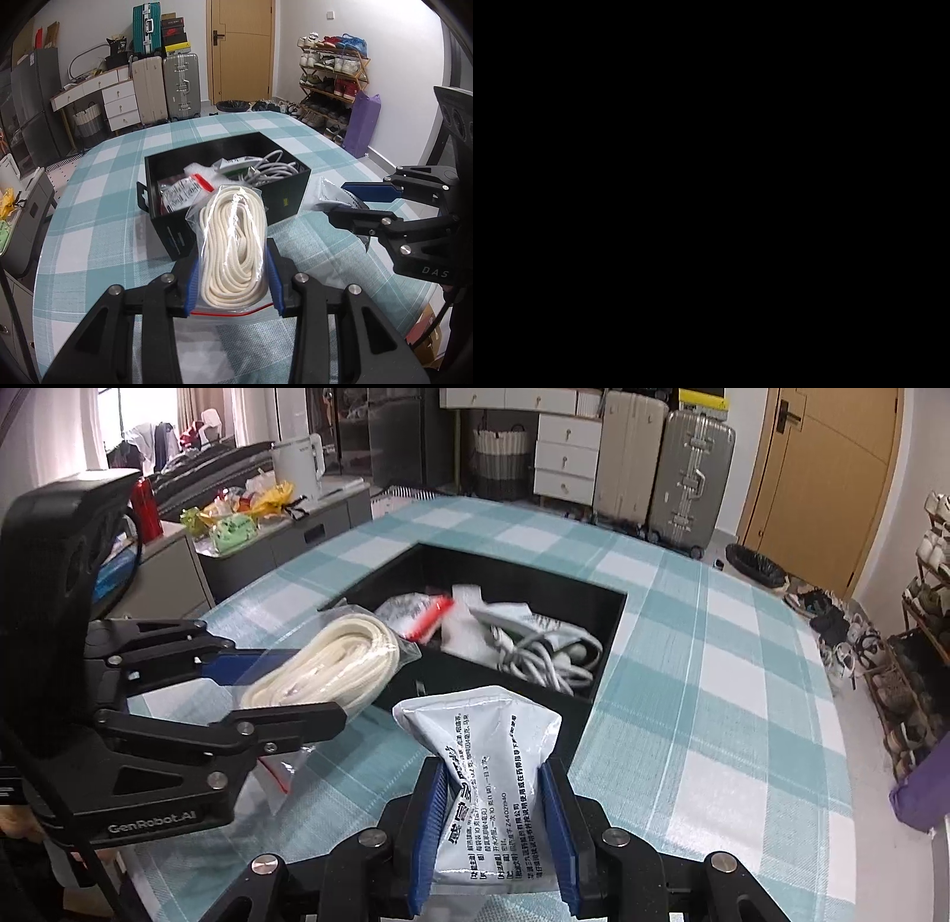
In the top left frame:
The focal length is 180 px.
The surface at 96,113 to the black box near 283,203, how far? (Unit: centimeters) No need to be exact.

205 centimeters.

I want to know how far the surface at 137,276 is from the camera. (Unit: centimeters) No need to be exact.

17 centimeters.

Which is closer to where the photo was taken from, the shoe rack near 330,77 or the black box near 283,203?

The black box.

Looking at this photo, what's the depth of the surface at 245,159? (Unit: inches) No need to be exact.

9 inches.

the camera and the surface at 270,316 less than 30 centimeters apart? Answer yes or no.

Yes.

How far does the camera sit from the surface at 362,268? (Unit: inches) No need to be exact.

7 inches.

